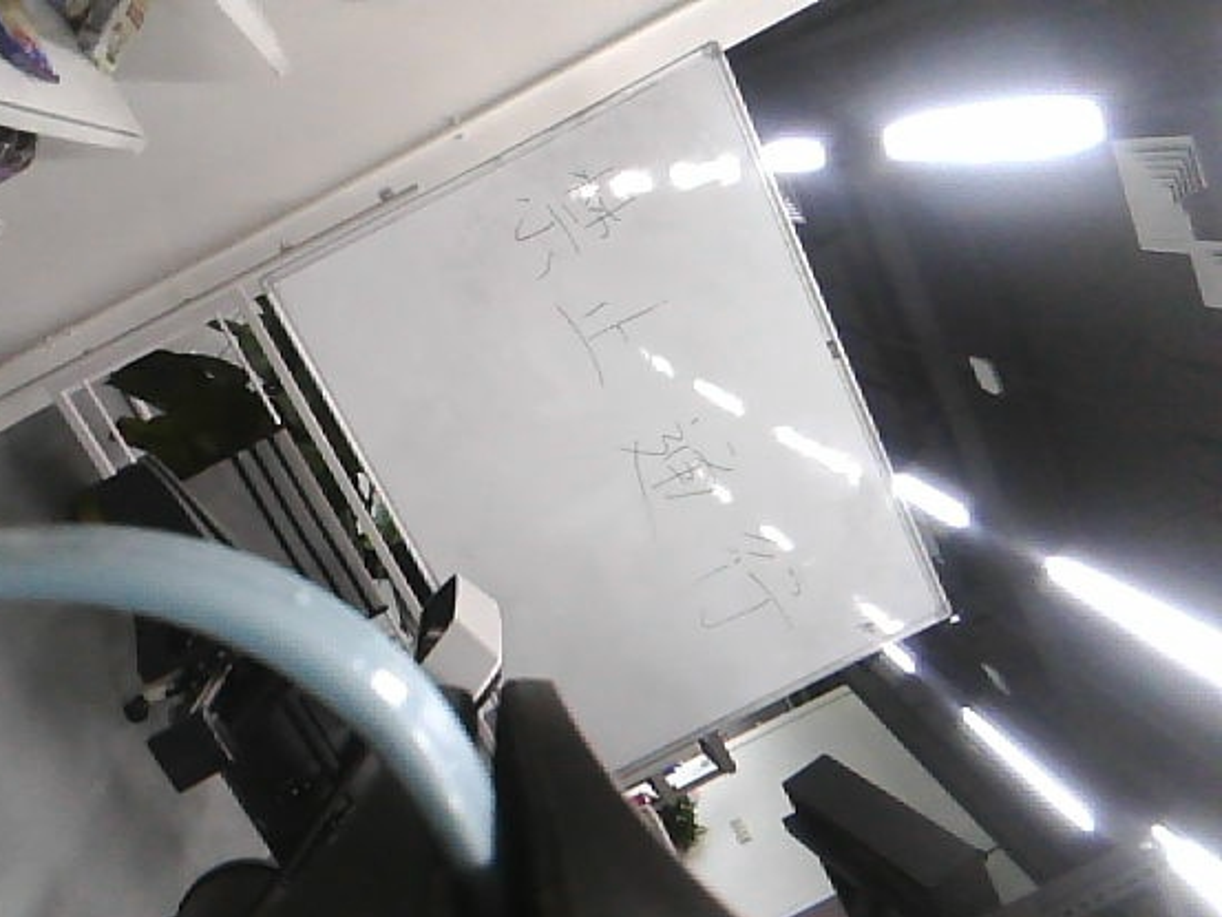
- What is the depth value of the whiteboard located at (582,370) (feet)?
- about 6.5 ft
- Can the hand, opened 5 ft, get around the whiteboard located at (582,370)? True or false?
- true
